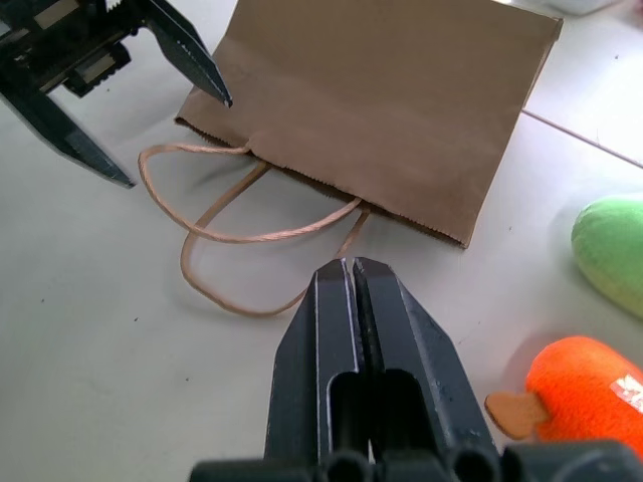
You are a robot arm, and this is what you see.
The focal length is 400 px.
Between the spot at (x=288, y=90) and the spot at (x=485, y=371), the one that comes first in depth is the spot at (x=485, y=371).
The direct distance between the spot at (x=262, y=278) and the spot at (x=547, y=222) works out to 6.9 inches.
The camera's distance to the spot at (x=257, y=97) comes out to 10.0 inches.
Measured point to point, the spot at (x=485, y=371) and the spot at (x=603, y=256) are 3.3 inches apart.
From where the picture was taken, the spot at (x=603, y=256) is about 7.8 inches away.
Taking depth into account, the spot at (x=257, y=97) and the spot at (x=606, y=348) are 9.2 inches apart.
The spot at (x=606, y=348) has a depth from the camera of 6.9 inches.
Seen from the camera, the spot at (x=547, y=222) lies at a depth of 9.5 inches.
